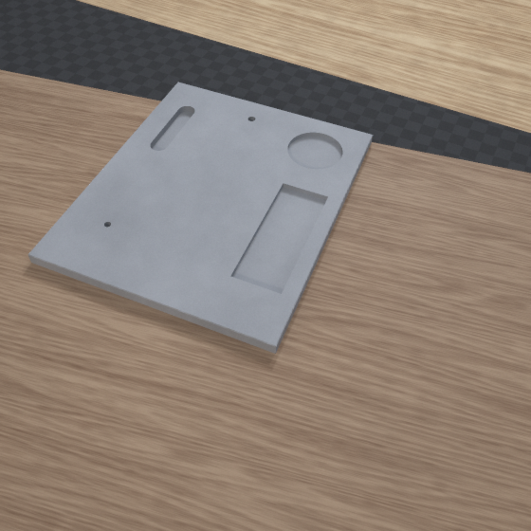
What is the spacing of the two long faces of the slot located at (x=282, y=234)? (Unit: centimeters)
3.3
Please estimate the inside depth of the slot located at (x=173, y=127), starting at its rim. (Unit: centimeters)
0.5
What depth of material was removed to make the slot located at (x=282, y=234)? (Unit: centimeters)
0.4
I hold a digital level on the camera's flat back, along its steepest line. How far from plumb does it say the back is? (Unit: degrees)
52
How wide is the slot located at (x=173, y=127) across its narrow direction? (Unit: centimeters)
1.3
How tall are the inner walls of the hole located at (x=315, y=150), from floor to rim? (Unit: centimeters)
0.4
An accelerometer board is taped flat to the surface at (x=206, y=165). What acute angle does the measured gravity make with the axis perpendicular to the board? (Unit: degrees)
0
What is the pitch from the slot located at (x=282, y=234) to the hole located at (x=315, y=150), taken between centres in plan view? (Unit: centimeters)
8.6
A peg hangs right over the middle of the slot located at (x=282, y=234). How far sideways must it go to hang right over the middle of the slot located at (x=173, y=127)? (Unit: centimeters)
13.2
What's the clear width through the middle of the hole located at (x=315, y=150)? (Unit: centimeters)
4.0
